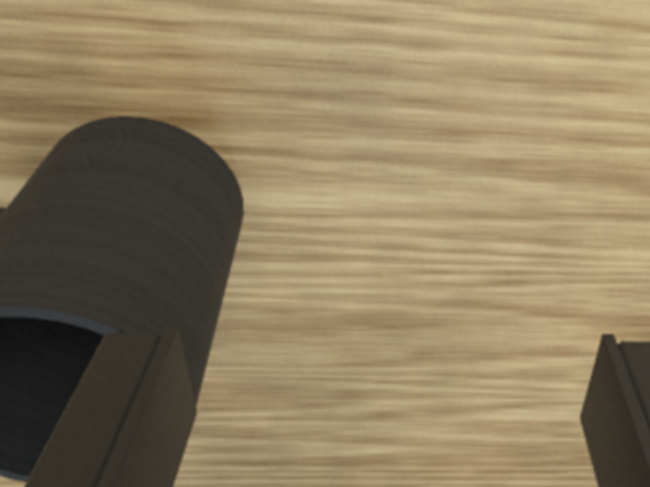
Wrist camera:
The mug within 5 inches of the fingers' ends?
[A] No
[B] Yes
B

With respect to the gripper, is the spot at pixel x=21, y=442 located on the left or on the right?
[A] left
[B] right
A

Please identify which of the spot at pixel x=579, y=224 and the spot at pixel x=445, y=413 is closest to the gripper fingertips.
[A] the spot at pixel x=445, y=413
[B] the spot at pixel x=579, y=224
B

